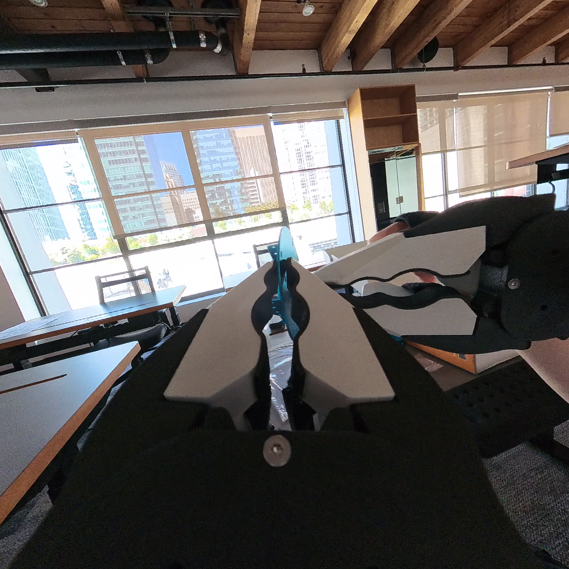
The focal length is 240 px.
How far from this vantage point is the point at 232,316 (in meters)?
0.09

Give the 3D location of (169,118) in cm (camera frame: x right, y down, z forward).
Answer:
(-147.4, -213.6, 306.4)

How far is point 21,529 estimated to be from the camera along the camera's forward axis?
1066 millimetres

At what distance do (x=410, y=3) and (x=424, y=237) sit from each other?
405.4 cm

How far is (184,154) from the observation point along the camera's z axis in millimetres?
3430

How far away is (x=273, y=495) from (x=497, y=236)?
0.15m

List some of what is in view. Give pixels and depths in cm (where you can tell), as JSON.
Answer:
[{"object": "cardboard box", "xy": [446, 358], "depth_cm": 51.8}, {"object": "chair", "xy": [123, 283]}, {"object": "flat blue disc", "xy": [284, 246], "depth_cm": 14.4}]

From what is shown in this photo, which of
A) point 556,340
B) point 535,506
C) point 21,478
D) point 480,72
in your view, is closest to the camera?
point 556,340

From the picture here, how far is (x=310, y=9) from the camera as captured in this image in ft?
8.11

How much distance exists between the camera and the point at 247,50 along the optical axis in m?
2.76

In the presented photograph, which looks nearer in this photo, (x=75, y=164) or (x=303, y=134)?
(x=75, y=164)

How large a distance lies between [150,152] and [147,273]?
6.981ft

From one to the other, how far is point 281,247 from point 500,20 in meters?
5.70

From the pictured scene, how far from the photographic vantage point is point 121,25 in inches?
85.87

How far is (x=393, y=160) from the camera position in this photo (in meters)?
3.64

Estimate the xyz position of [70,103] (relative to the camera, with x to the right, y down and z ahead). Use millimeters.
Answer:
(-2478, -2097, 2771)

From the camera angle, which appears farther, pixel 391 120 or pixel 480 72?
pixel 480 72

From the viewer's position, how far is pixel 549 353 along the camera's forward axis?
187 mm
